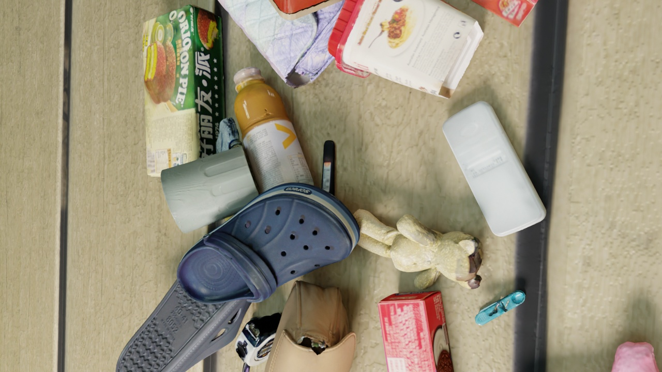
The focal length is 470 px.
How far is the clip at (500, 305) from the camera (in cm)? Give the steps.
Endpoints: (475, 321), (525, 293)
True size ≈ 5.7 cm
Size in the image = √((525 − 475)² + (321 − 293)²) = 57 px
Distance = focal length × true size / size in the image = 470 × 5.7 / 57 = 47.0 cm
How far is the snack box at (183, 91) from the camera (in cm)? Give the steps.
Endpoints: (181, 7), (186, 162)
True size ≈ 23.3 cm
Size in the image = √((186 − 181)² + (162 − 7)²) = 155 px
Distance = focal length × true size / size in the image = 470 × 23.3 / 155 = 70.7 cm
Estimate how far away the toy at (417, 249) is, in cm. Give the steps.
Endpoints: (353, 214), (481, 256)
True size ≈ 14.7 cm
Size in the image = √((481 − 353)² + (256 − 214)²) = 135 px
Distance = focal length × true size / size in the image = 470 × 14.7 / 135 = 51.2 cm
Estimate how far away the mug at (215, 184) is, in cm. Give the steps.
Endpoints: (167, 204), (252, 174)
True size ≈ 11.6 cm
Size in the image = √((252 − 167)² + (204 − 174)²) = 90 px
Distance = focal length × true size / size in the image = 470 × 11.6 / 90 = 60.6 cm
